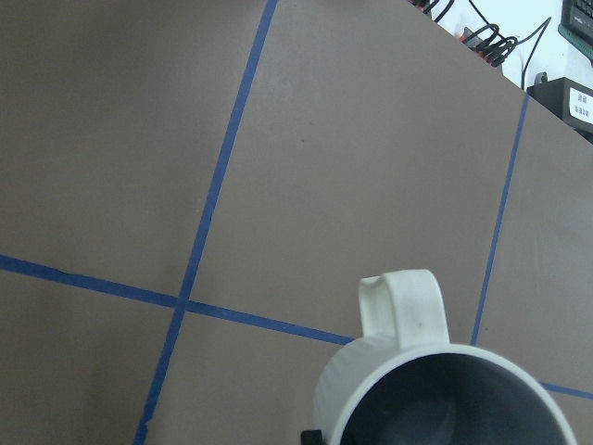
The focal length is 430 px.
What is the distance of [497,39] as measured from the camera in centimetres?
66.5

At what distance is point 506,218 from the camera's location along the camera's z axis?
602 mm

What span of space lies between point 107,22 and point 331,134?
0.752 ft

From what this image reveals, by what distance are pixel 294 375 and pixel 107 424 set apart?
0.574ft

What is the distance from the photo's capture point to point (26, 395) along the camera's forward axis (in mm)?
323

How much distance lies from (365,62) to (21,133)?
34.2 cm

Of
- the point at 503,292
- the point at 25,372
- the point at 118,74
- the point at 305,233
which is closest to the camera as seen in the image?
the point at 25,372

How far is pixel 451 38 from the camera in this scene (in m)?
0.55

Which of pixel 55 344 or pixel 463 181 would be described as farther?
pixel 463 181

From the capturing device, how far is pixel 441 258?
54.0 centimetres

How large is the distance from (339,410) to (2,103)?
32.1 cm

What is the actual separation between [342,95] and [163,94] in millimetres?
190

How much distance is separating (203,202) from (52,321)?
0.499ft

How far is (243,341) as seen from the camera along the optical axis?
0.41m

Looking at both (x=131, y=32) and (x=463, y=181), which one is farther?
(x=463, y=181)

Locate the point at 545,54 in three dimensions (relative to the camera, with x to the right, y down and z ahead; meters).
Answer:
(0.474, -0.326, 0.819)

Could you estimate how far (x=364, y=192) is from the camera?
480 millimetres

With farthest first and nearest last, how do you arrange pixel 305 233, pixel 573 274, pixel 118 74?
pixel 573 274 → pixel 305 233 → pixel 118 74

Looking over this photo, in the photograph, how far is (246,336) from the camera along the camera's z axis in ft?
1.35

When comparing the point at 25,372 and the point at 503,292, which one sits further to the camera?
the point at 503,292

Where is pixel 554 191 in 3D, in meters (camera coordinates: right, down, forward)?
(0.395, -0.052, 0.660)

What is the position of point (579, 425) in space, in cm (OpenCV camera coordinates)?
(46.3, 32.8, 70.1)

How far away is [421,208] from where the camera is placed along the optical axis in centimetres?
52.2
